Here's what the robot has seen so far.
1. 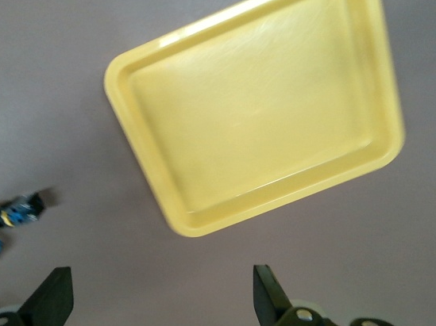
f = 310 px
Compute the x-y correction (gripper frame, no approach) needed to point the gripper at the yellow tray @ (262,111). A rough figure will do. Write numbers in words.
one hundred eighteen millimetres to the right / ninety-five millimetres up
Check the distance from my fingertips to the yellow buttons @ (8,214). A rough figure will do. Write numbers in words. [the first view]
three hundred thirty-eight millimetres
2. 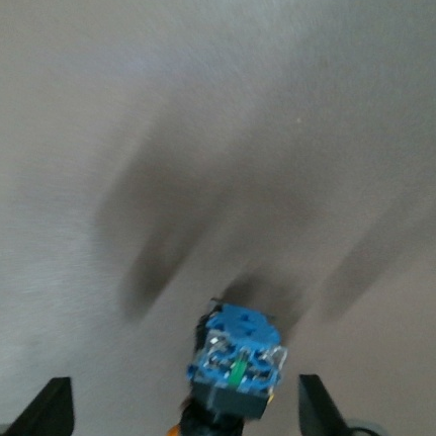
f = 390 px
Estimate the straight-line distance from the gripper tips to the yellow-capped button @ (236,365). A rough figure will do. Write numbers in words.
thirty millimetres
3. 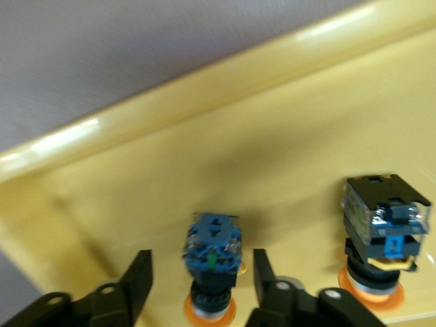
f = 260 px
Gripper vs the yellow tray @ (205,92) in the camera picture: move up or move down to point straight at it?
up
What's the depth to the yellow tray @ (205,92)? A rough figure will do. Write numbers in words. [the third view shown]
one hundred twenty-five millimetres
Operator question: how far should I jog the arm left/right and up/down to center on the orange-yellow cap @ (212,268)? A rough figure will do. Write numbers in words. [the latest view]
six millimetres to the right / five millimetres down
